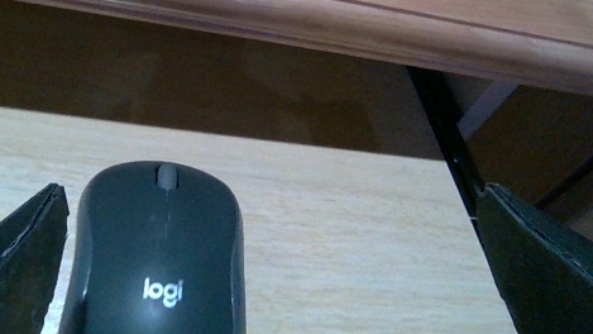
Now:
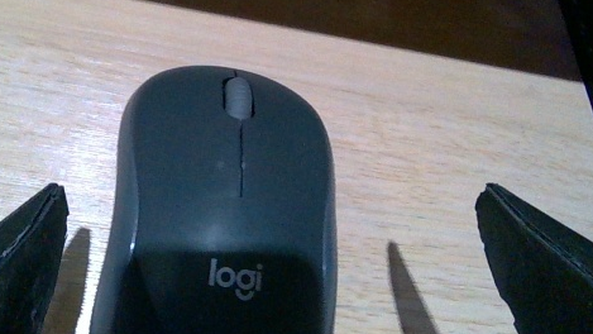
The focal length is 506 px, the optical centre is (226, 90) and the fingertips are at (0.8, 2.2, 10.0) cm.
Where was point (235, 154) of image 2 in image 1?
[164, 211]
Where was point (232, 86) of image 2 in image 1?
[162, 169]
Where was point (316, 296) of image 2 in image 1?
[225, 308]
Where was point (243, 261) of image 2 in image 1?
[168, 279]
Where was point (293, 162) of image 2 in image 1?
[208, 215]
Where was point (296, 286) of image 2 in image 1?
[209, 299]
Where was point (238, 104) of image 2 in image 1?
[166, 179]
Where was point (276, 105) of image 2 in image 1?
[195, 180]
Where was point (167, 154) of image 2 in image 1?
[112, 214]
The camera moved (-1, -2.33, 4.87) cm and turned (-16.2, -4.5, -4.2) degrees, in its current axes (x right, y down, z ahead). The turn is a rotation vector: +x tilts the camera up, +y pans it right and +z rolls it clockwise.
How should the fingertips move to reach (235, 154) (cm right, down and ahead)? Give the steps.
Same point in image 1: (164, 211)
Lens distortion: small
Corrected for the turn = (164, 211) rotated by (16.2, 4.5, 4.2) degrees = (202, 62)
Parallax in y = 62 - 154 = -92 px
Pixels from centre = 62 - 90 = -28 px
Depth = (focal length * move down - pixels from centre * move ahead) / parallax = (506 * (-2.33) - (-28) * 4.87) / (-92) = (-1178.98 - (-136.36)) / (-92) = -1042.62 / (-92) = 11.3 cm
Right of the camera = (x - centre x) * depth / focal length = (235 - 226) * 11.3 / 506 = 0.2 cm
Down from the camera = (y - centre y) * depth / focal length = (154 - 90) * 11.3 / 506 = 1.4 cm
From the fingertips = (right, down, depth) - fingertips = (0.2, 1.4, 11.3) - (0.8, 2.2, 10.0) = (-0.6, -0.8, 1.3) cm
If I closed now, would that point be between the fingertips? no
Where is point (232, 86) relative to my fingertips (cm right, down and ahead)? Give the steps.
Same point in image 1: (162, 169)
Lens distortion: small
Corrected for the turn = (162, 169) rotated by (16.2, 4.5, 4.2) degrees = (202, 22)
Parallax in y = 22 - 86 = -64 px
Pixels from centre = 22 - 90 = -68 px
Depth = (focal length * move down - pixels from centre * move ahead) / parallax = (506 * (-2.33) - (-68) * 4.87) / (-64) = (-1178.98 - (-331.16)) / (-64) = -847.82 / (-64) = 13.2 cm
Right of the camera = (x - centre x) * depth / focal length = (232 - 226) * 13.2 / 506 = 0.2 cm
Down from the camera = (y - centre y) * depth / focal length = (86 - 90) * 13.2 / 506 = -0.1 cm
From the fingertips = (right, down, depth) - fingertips = (0.2, -0.1, 13.2) - (0.8, 2.2, 10.0) = (-0.6, -2.3, 3.2) cm
If I closed now, would that point be between the fingertips? no
